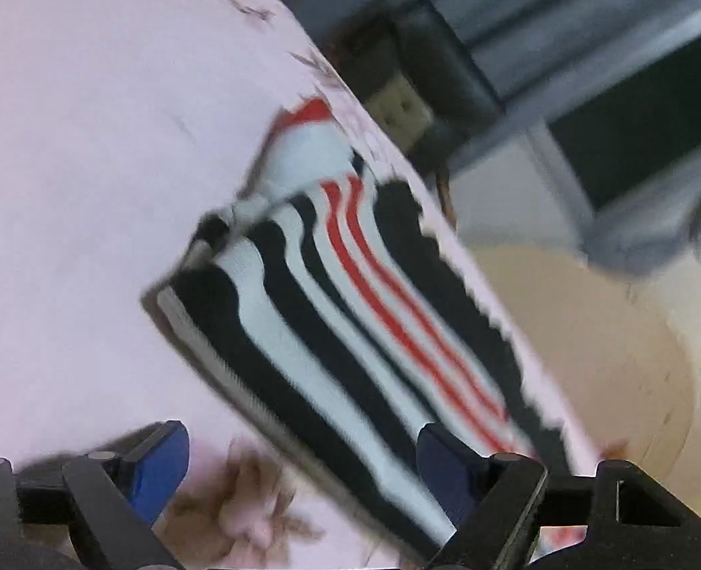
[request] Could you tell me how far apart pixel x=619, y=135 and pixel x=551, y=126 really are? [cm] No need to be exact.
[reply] Roughly 27 centimeters.
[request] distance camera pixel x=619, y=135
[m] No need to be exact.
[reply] 1.56 meters.
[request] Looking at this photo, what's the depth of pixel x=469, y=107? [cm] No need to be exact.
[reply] Somewhere near 135 centimeters.
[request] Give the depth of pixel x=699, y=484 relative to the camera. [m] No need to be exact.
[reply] Maybe 2.21 meters.
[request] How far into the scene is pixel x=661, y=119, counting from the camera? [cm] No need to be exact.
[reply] Maybe 150 centimeters.
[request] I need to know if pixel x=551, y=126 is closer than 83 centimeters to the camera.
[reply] no
